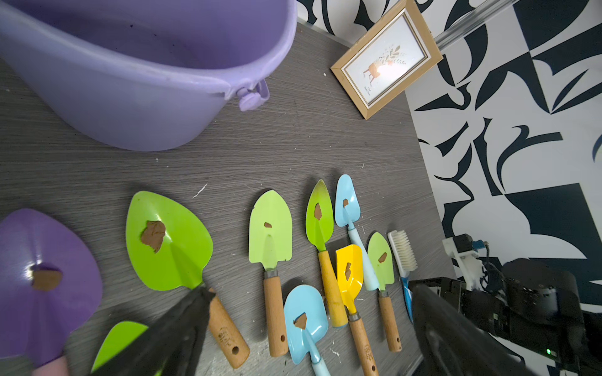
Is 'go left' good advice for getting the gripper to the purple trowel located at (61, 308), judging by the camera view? Yes.
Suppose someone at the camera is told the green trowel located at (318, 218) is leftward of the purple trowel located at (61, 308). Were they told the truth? No.
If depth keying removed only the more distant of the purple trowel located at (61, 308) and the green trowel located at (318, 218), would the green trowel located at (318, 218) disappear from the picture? Yes.
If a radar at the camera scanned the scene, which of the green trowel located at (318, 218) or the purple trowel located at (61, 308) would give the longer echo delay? The green trowel.
